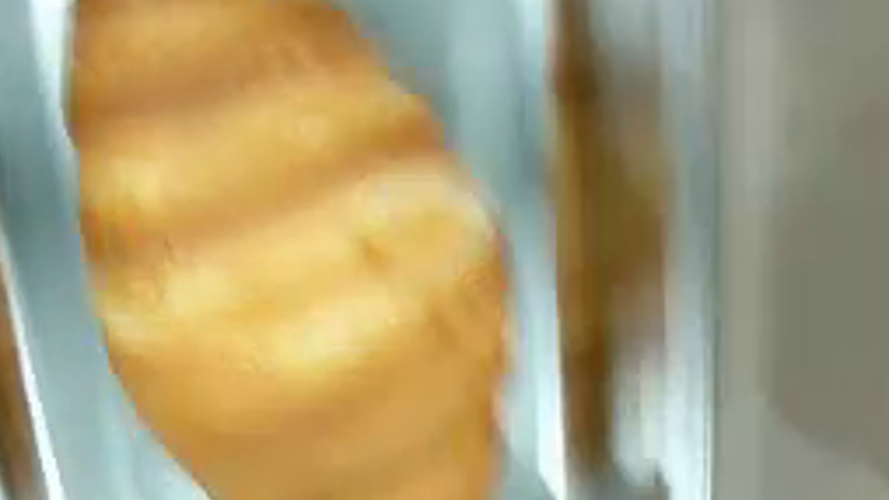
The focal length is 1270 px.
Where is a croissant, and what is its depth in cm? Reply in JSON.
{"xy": [292, 302], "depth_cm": 19.0}
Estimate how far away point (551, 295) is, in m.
0.239
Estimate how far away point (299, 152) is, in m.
0.189
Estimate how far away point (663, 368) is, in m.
0.197
